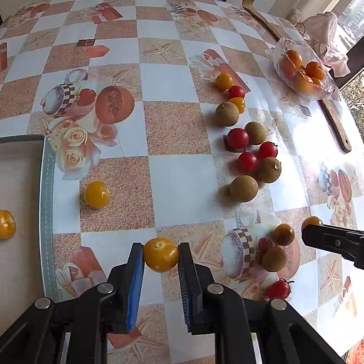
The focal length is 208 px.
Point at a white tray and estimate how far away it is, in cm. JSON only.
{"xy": [46, 181], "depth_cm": 14.8}
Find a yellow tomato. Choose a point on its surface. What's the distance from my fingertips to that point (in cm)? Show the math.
Where the fingertips would meet: at (161, 249), depth ≈ 13.1 cm
Yellow tomato: at (161, 254), depth ≈ 10.9 cm
Ahead = object depth - fingertip depth = 10.9 - 13.1 = -2.2 cm
Right of the fingertips ≈ 0.0 cm
Down from the fingertips ≈ -0.3 cm
Total distance = sqrt(ahead^2 + right^2 + down^2) = sqrt((-2.2)^2 + 0.0^2 + (-0.3)^2) = 2.2 cm
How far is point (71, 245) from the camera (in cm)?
16.0
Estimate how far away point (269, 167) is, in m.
0.182
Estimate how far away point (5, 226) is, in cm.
13.2
